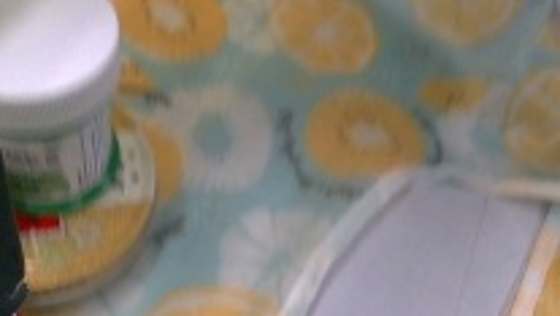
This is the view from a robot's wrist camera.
(1) Looking at this photo, what's the depth of the small bottle (cm)?
Solution: Approximately 12.3cm
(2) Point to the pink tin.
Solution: I can't answer that: there isn't a pink tin in the photo.
